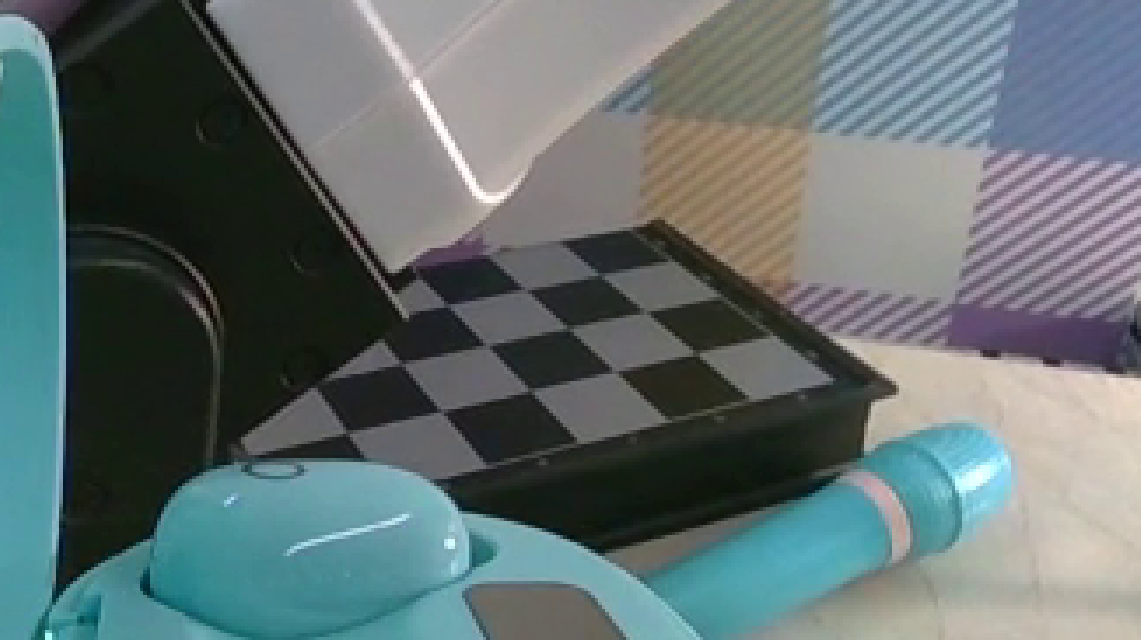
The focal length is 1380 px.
- Tell me how long the seated earbud near x=306, y=536 is, end to end. (in m)
= 0.020
- In this picture, how far from the camera is the seated earbud near x=306, y=536, in m?
= 0.084
